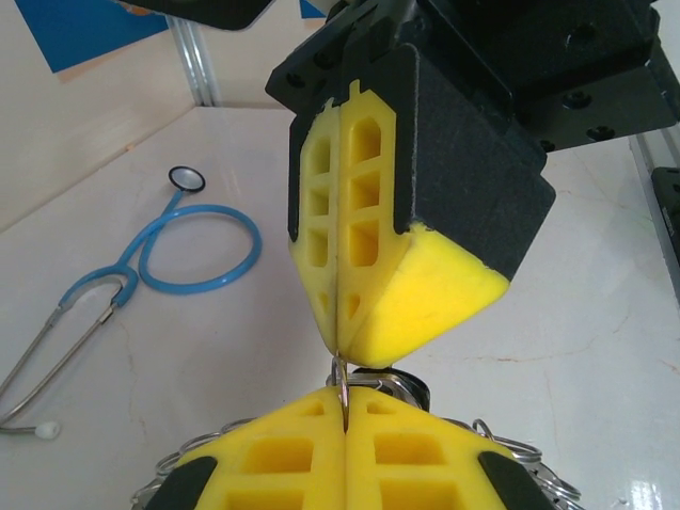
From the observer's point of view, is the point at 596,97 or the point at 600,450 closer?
the point at 596,97

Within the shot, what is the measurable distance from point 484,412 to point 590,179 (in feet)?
1.06

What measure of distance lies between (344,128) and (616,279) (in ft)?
1.10

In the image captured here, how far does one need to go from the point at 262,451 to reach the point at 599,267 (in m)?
0.37

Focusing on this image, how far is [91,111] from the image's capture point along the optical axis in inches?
25.16

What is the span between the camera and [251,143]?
63.3 centimetres

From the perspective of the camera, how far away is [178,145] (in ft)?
2.15

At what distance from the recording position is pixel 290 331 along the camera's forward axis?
0.34 meters

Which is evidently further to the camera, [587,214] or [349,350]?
[587,214]

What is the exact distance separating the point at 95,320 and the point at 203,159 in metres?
0.31

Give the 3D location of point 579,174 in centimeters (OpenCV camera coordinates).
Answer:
(27.0, -9.1, 47.0)

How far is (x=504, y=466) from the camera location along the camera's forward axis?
6.0 cm

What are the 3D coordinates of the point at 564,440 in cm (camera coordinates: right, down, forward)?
(13.4, 11.1, 24.8)

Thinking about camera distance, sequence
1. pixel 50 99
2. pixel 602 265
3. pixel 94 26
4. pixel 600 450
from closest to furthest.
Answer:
pixel 600 450 < pixel 602 265 < pixel 50 99 < pixel 94 26

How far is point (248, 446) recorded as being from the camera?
0.221 feet

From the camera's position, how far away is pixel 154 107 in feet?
2.46

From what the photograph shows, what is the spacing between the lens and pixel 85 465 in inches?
10.55
